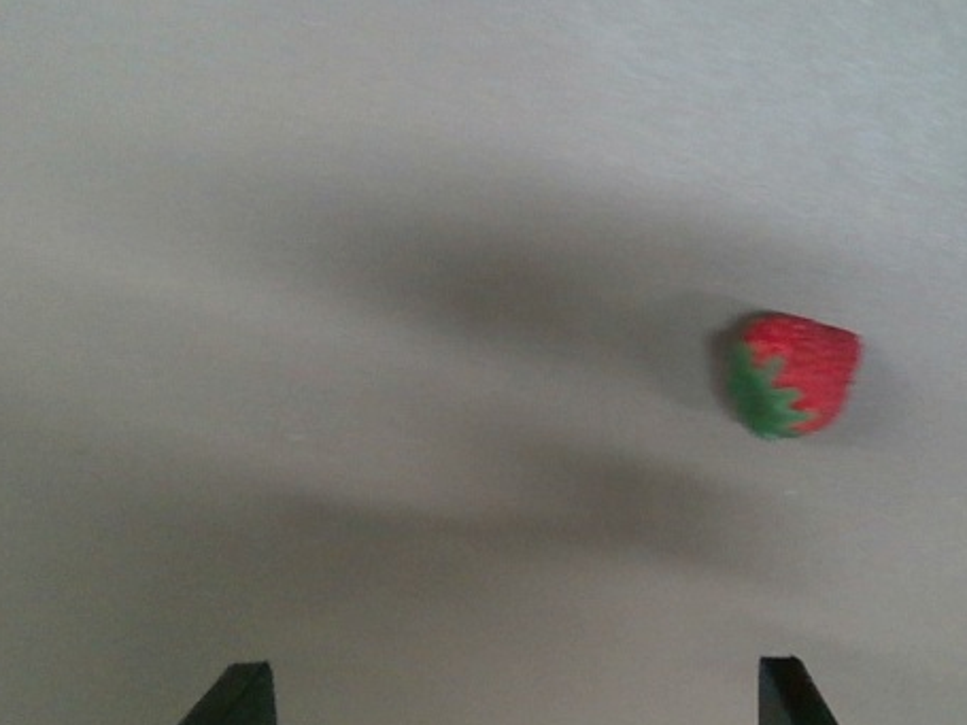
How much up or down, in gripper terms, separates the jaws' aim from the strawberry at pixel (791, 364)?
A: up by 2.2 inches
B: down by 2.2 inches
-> A
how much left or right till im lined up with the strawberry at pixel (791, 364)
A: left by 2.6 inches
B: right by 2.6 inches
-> B
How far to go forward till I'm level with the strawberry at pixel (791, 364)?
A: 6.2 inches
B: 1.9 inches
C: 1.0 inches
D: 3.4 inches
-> B
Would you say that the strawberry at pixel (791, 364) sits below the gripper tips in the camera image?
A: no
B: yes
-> A
